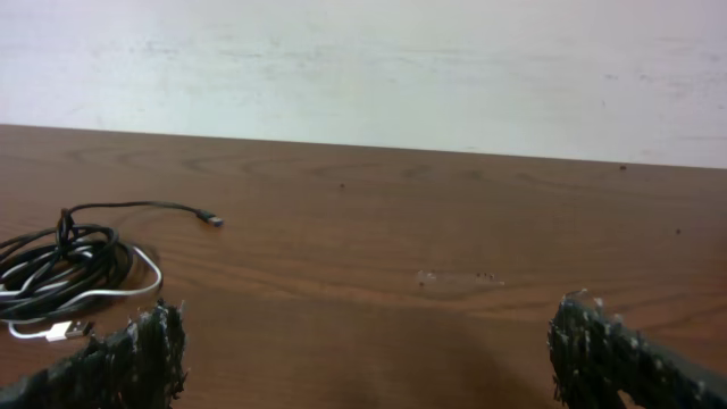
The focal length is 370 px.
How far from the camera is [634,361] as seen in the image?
0.069 metres

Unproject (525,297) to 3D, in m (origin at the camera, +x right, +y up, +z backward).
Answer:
(0.149, -0.085, -0.332)

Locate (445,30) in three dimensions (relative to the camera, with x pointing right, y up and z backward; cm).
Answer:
(12.0, 24.2, -51.4)

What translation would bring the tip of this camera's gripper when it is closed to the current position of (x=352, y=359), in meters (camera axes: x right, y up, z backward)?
(-0.005, -0.081, -0.178)

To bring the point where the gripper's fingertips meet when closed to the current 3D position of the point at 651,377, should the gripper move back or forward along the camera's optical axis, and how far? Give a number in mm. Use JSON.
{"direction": "back", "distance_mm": 30}

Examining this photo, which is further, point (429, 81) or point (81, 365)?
point (429, 81)

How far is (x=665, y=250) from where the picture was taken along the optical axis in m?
0.395

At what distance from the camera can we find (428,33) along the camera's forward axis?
518 mm

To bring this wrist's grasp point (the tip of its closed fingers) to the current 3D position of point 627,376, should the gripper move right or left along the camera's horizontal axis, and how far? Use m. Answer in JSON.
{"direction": "right", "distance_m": 0.051}

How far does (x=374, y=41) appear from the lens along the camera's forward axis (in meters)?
0.530

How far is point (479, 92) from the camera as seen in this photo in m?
0.550

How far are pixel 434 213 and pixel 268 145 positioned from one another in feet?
1.012

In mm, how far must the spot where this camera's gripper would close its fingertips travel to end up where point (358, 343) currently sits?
205

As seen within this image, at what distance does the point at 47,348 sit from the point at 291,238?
8.50 inches

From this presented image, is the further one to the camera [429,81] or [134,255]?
[429,81]

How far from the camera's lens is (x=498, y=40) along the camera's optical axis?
514mm

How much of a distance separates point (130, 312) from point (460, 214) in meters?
0.353

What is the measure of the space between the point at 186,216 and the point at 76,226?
105 mm

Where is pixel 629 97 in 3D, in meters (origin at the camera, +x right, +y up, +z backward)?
(0.394, 0.155, -0.533)

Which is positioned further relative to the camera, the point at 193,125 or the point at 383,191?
the point at 193,125

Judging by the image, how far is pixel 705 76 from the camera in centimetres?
51.2

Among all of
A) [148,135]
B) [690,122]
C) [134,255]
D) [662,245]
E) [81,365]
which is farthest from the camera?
[148,135]

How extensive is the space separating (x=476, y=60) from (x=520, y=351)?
0.406 meters

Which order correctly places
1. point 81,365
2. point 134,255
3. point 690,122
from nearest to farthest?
point 81,365, point 134,255, point 690,122

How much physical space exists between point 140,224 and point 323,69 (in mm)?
328

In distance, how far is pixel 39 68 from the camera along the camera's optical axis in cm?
61.1

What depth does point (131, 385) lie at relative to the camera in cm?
7.7
